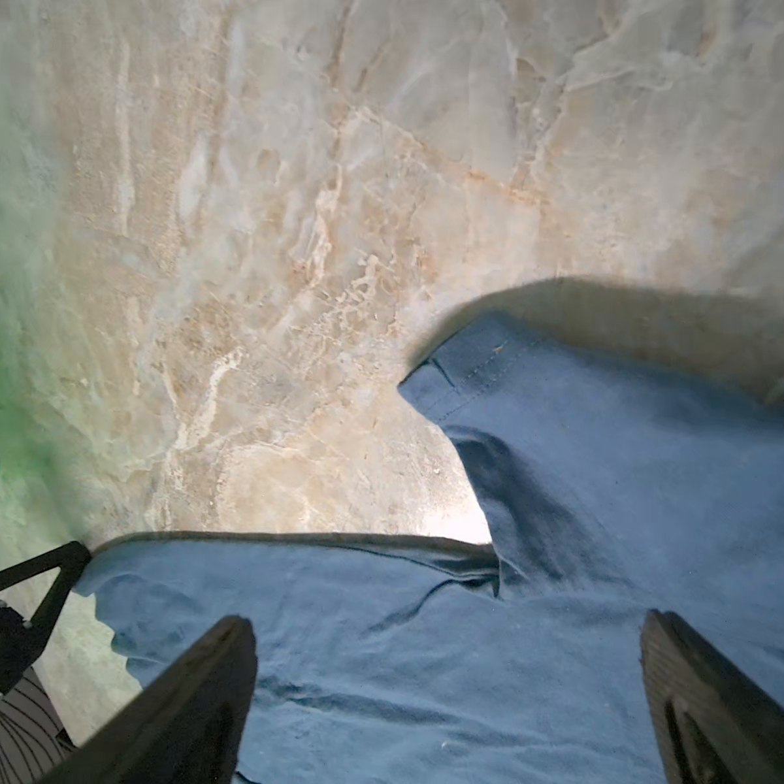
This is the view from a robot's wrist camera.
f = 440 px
whats the distance to the stitched sleeve hem @ (479, 374) from the gripper fingers
Report lengths in inches. -> 3 in
